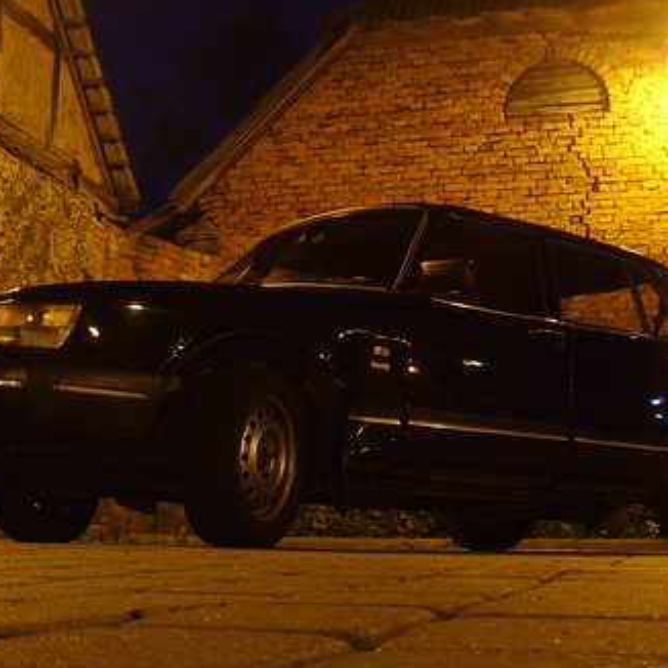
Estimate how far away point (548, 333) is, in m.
4.604
